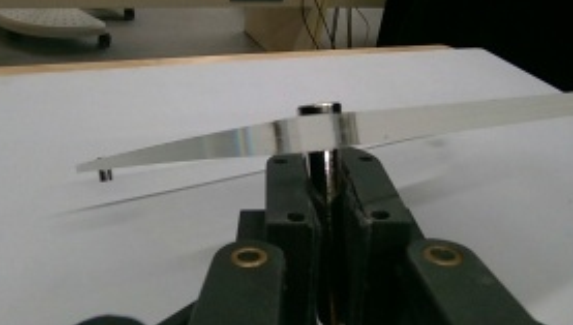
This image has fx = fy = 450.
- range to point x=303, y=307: 82 millimeters
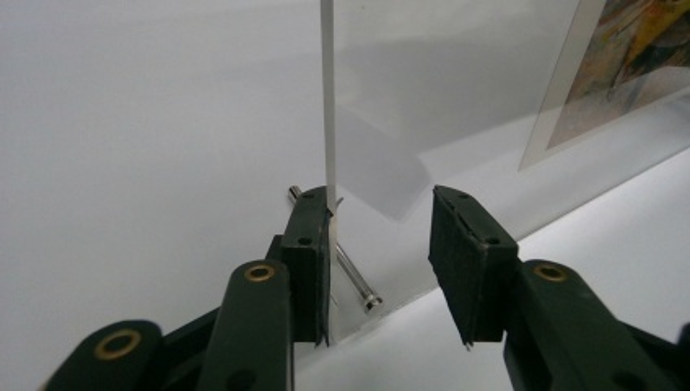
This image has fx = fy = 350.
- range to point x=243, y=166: 175 millimeters
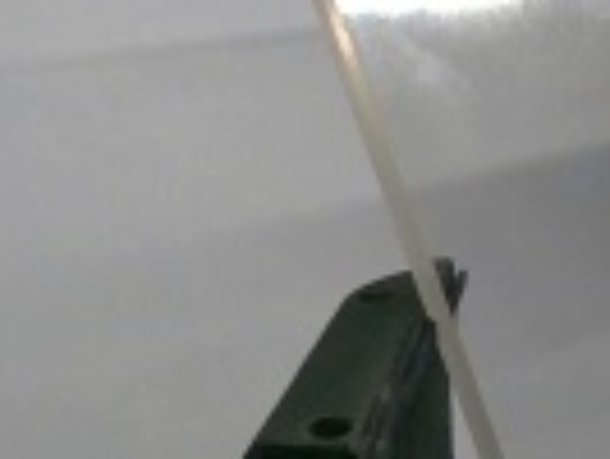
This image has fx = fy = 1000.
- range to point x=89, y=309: 194 millimeters
